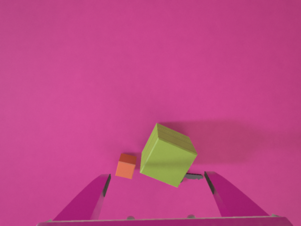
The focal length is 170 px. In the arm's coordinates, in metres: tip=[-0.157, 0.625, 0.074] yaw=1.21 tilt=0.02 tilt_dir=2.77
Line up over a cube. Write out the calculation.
Cube: at (167, 155)
Where the gripper would land: (156, 164)
Error right in the image ~ 0.011 m
Error up in the image ~ 0.010 m
Image right, in the arm's axes = (cos(yaw), sin(yaw)) = (cos(1.21), sin(1.21)) = (0.353, 0.936)
Image up, in the arm's axes = (-sin(yaw), cos(yaw)) = (-0.936, 0.353)
Move = error right * image right + error up * image up = 0.011 * (0.353, 0.936) + 0.010 * (-0.936, 0.353) = (-0.005, 0.014) m
Goal = tip + move = (-0.157, 0.625) + (-0.005, 0.014) = (-0.162, 0.639) m
Distance to move = sqrt((-0.005)**2 + 0.014**2) = 0.015 m
Lined up before the move (within 0.02 m)? 0.015 < 0.02, so yes
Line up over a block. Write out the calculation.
Block: at (126, 166)
Where the gripper would land: (156, 164)
Error right in the image ~ -0.036 m
Error up in the image ~ -0.017 m
Image right, in the arm's axes = (cos(yaw), sin(yaw)) = (cos(1.21), sin(1.21)) = (0.353, 0.936)
Image up, in the arm's axes = (-sin(yaw), cos(yaw)) = (-0.936, 0.353)
Move = error right * image right + error up * image up = -0.036 * (0.353, 0.936) + (-0.017) * (-0.936, 0.353) = (0.003, -0.040) m
Goal = tip + move = (-0.157, 0.625) + (0.003, -0.040) = (-0.154, 0.585) m
Distance to move = sqrt(0.003**2 + (-0.040)**2) = 0.040 m
Lined up before the move (within 0.02 m)? 0.040 >= 0.02, so no
